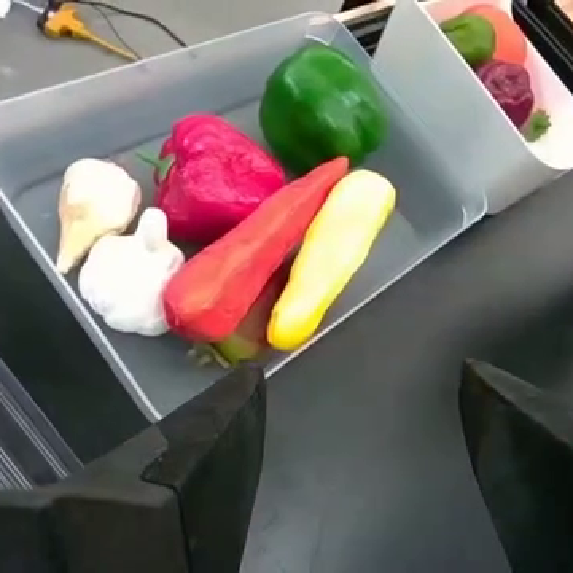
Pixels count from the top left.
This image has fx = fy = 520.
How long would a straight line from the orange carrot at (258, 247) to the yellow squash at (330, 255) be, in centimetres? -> That's roughly 4.0 centimetres.
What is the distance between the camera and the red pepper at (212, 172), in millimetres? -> 285 millimetres from the camera.
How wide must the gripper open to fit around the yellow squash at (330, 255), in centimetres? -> It's about 3.4 centimetres across.
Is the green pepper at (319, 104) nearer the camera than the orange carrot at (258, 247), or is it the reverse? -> Going with the orange carrot.
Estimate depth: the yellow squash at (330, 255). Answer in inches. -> It's roughly 11.2 inches from the lens.
